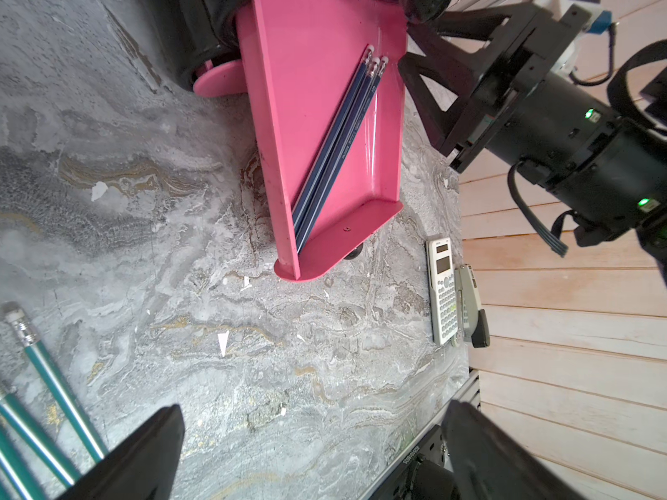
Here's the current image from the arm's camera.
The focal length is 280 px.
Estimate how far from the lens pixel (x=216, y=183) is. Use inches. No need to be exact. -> 9 inches
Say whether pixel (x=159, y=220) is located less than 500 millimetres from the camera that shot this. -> yes
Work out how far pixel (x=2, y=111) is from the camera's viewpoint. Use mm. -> 136 millimetres
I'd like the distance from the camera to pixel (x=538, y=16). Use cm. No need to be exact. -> 18 centimetres
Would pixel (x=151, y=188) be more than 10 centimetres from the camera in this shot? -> yes
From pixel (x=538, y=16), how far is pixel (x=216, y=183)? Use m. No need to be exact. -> 0.24 metres
